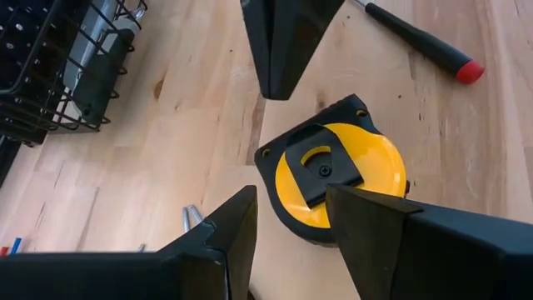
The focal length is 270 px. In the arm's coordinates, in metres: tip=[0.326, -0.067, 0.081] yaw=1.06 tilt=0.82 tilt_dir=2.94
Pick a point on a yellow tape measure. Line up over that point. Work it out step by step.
Yellow tape measure: pixel (333, 171)
Spot straight below the gripper: (311, 216)
Gap right in the image ≈ 0.014 m
Gap up in the image ≈ 0.022 m
Image right, in the arm's axes = (cos(yaw), sin(yaw)) = (cos(1.06), sin(1.06)) = (0.489, 0.872)
Image up, in the arm's axes = (-sin(yaw), cos(yaw)) = (-0.872, 0.489)
Move = gap right × image right + gap up × image up = 0.014 × (0.489, 0.872) + 0.022 × (-0.872, 0.489) = (-0.012, 0.023) m
Goal = tip + move = (0.326, -0.067) + (-0.012, 0.023) = (0.314, -0.044) m
Distance to move = √((-0.012)² + 0.023²) = 0.026 m
Lined up before the move (within 0.02 m)? 0.026 ≥ 0.02, so no
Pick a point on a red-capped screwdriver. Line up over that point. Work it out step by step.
Red-capped screwdriver: pixel (420, 42)
Spot straight below the gripper: (311, 216)
Gap right in the image ≈ 0.086 m
Gap up in the image ≈ 0.131 m
Image right, in the arm's axes = (cos(yaw), sin(yaw)) = (cos(1.06), sin(1.06)) = (0.489, 0.872)
Image up, in the arm's axes = (-sin(yaw), cos(yaw)) = (-0.872, 0.489)
Move = gap right × image right + gap up × image up = 0.086 × (0.489, 0.872) + 0.131 × (-0.872, 0.489) = (-0.072, 0.139) m
Goal = tip + move = (0.326, -0.067) + (-0.072, 0.139) = (0.254, 0.072) m
Distance to move = √((-0.072)² + 0.139²) = 0.157 m
Lined up before the move (within 0.02 m)? 0.157 ≥ 0.02, so no
